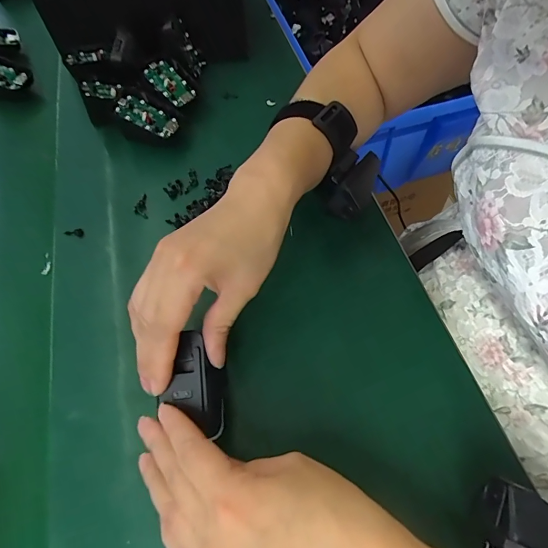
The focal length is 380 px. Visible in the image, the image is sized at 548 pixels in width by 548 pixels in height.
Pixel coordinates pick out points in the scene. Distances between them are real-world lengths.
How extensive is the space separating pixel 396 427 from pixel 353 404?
37 millimetres

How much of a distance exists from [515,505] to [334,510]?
85mm

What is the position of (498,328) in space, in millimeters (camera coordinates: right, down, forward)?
(169, 41, 288)

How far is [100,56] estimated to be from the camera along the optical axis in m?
0.44

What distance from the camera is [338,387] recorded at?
1.044 ft

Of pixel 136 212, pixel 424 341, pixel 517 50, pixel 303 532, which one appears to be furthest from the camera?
pixel 136 212

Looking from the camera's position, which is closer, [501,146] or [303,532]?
[303,532]

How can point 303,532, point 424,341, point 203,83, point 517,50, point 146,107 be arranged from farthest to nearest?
point 203,83, point 146,107, point 424,341, point 517,50, point 303,532

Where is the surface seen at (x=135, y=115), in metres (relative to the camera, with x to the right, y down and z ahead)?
(-0.140, -0.161, 0.389)

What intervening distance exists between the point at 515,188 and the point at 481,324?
0.424 ft

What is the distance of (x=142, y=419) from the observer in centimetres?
24.0

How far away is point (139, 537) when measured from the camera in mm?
234

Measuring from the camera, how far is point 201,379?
0.815ft

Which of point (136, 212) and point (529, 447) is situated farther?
point (136, 212)

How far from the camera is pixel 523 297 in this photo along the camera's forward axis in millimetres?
207

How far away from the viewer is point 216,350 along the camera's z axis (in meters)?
0.26

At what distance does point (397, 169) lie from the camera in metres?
0.55

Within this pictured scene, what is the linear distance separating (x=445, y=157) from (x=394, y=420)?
0.42 m

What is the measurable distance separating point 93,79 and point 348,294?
0.35 meters

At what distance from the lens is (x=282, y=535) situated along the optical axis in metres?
0.16

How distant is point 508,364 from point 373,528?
0.585ft

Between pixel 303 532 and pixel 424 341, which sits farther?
pixel 424 341

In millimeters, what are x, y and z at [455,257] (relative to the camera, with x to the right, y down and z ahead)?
(161, -15, 341)
